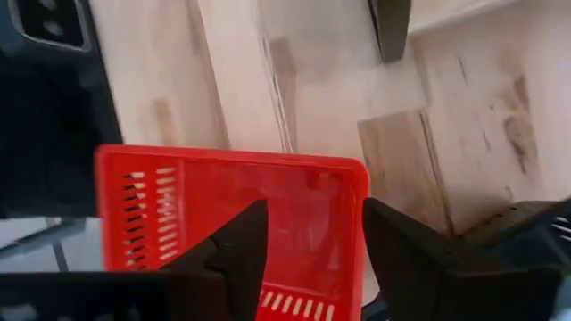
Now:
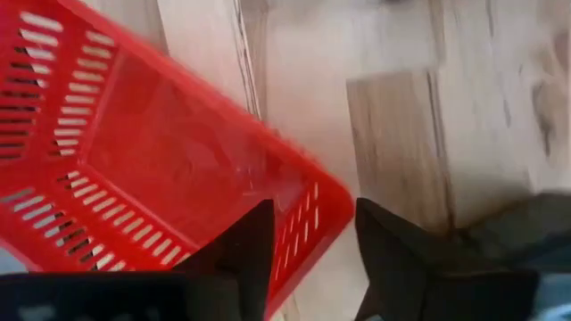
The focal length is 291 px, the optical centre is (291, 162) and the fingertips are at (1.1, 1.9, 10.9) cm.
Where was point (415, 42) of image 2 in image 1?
[407, 91]
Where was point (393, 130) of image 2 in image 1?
[397, 158]
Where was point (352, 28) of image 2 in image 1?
[359, 84]
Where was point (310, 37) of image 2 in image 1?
[329, 91]
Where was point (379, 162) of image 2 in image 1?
[387, 185]
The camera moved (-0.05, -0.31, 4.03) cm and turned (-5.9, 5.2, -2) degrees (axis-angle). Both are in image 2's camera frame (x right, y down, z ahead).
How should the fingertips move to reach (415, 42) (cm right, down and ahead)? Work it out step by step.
Match in image 1: (407, 91)
Lens distortion: small
With the camera's turn undone = (407, 91) rotated by (5.9, -5.2, 2) degrees = (383, 65)
Parallax in x = 383 - 415 = -32 px
Pixels from centre = 383 - 291 = 92 px
Depth = (focal length * move right - pixels from centre * move ahead) / parallax = (291 * (-0.05) - 92 * 4.03) / (-32) = (-14.55 - 370.76) / (-32) = -385.31 / (-32) = 12.0 cm
Right of the camera = (x - centre x) * depth / focal length = (415 - 291) * 12.0 / 291 = 5.1 cm
Down from the camera = (y - centre y) * depth / focal length = (42 - 162) * 12.0 / 291 = -4.9 cm
Offset = (right, down, depth) - fingertips = (5.1, -4.9, 12.0) - (1.1, 1.9, 10.9) = (4.0, -6.8, 1.1) cm
Would the fingertips close on that exact spot? no
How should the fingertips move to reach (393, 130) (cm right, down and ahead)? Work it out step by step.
Match in image 1: (397, 158)
Lens distortion: small
With the camera's turn undone = (397, 158) rotated by (5.9, -5.2, 2) degrees = (369, 132)
Parallax in x = 369 - 393 = -24 px
Pixels from centre = 369 - 291 = 78 px
Depth = (focal length * move right - pixels from centre * move ahead) / parallax = (291 * (-0.05) - 78 * 4.03) / (-24) = (-14.55 - 314.34) / (-24) = -328.89 / (-24) = 13.7 cm
Right of the camera = (x - centre x) * depth / focal length = (393 - 291) * 13.7 / 291 = 4.8 cm
Down from the camera = (y - centre y) * depth / focal length = (130 - 162) * 13.7 / 291 = -1.5 cm
Offset = (right, down, depth) - fingertips = (4.8, -1.5, 13.7) - (1.1, 1.9, 10.9) = (3.7, -3.4, 2.8) cm
Would the fingertips close on that exact spot? no
